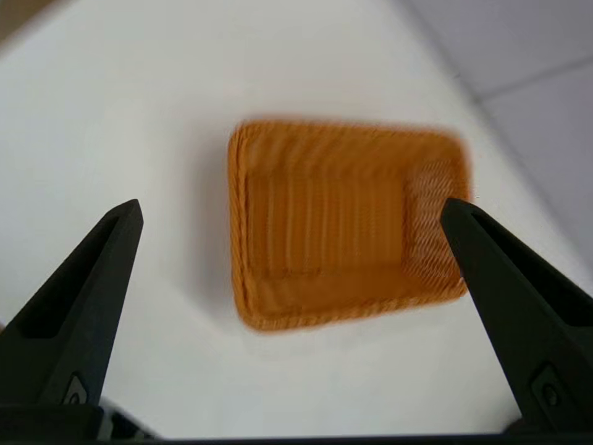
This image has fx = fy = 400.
- Point to the orange-tan basket.
- (342,222)
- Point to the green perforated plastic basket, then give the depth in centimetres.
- I can't spot any green perforated plastic basket.
